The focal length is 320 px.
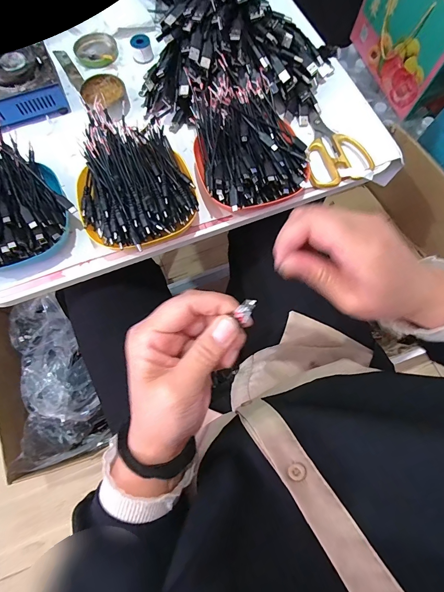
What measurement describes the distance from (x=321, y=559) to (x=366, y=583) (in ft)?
0.08

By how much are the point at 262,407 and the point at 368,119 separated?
43.9cm

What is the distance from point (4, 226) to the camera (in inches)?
13.58

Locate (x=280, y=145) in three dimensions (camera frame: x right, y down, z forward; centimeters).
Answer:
(7.2, -18.5, 38.9)

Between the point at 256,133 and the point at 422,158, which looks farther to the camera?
the point at 422,158

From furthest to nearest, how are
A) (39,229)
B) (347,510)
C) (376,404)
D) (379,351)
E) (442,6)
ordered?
(442,6)
(379,351)
(39,229)
(376,404)
(347,510)

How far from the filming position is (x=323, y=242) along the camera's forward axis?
0.21 m

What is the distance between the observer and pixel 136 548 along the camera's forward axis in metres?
0.23

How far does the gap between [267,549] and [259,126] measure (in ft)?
1.33

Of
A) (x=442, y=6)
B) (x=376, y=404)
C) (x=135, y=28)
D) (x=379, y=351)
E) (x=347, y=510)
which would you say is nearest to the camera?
(x=347, y=510)

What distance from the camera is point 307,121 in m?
0.45

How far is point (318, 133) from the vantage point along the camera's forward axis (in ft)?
1.47

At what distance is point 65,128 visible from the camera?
458mm

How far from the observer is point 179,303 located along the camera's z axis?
0.670ft

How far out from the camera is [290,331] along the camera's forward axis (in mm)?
449

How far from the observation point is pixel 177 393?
19.2 centimetres

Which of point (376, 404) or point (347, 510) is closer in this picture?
point (347, 510)

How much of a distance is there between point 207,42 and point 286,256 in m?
0.36

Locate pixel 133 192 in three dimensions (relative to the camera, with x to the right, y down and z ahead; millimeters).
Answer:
(-101, -119, 362)

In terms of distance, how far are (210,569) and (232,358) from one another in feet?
0.39

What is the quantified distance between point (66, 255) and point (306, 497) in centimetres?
36.1

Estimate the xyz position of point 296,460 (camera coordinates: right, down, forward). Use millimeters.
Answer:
(52, 115, 219)

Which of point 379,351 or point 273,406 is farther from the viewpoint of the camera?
point 379,351
